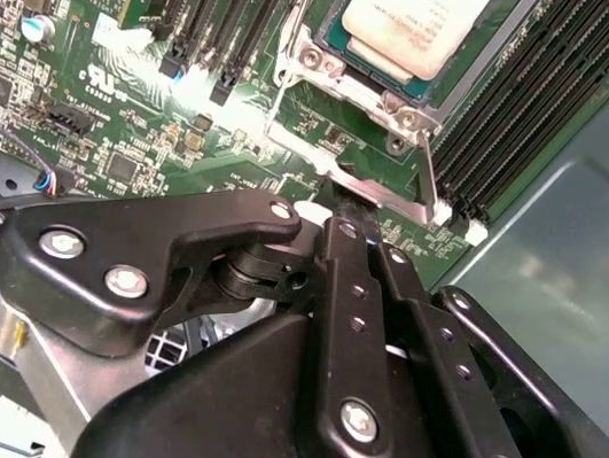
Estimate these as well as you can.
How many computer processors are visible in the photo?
There is one computer processor visible.
Does the spot at (389, 100) appear deeper in the image than the spot at pixel (250, 419)?
Yes
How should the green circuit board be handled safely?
It should be held by its edges, with precautions taken against static discharge.
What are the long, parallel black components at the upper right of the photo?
Memory module slots
depth from camera for the cpu at (424, 12)
(in millimeters) Just the number.
163
Measure the spot at (389, 100) to the spot at pixel (65, 212), straight line. (in millimeters) Just the number.
140
Ranking the spot at pixel (43, 10) and the spot at pixel (14, 124) by distance from the camera, which comes out farther?
spot at pixel (14, 124)
